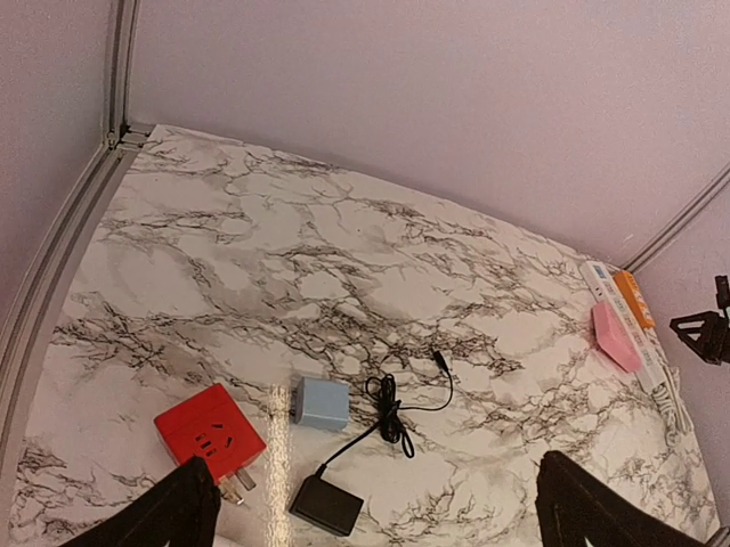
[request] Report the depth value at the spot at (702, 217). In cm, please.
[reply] 72.0 cm.
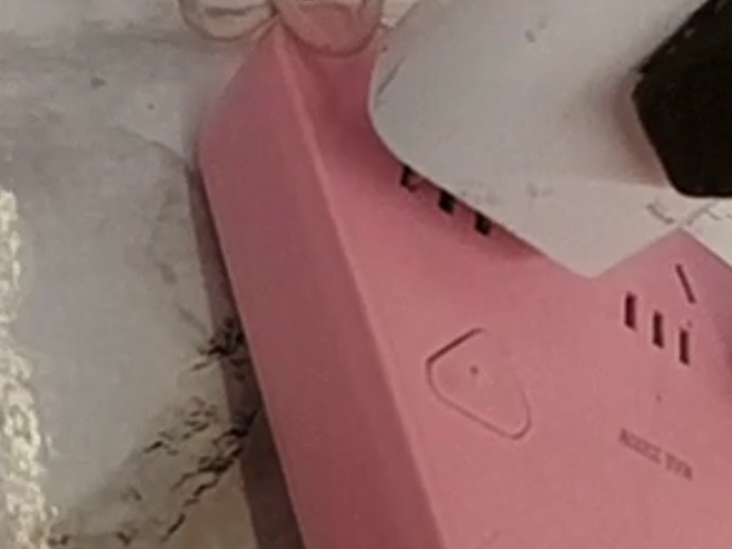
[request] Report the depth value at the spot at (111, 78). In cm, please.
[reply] 14.1 cm.
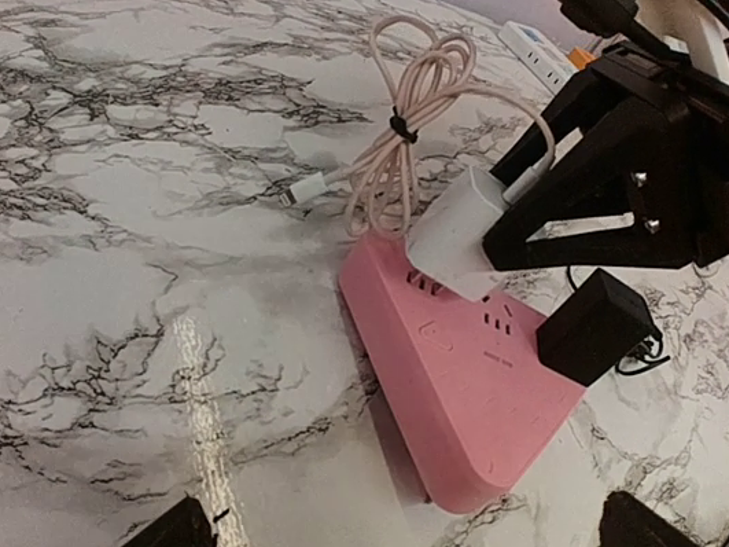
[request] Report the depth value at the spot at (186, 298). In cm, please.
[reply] 19.9 cm.
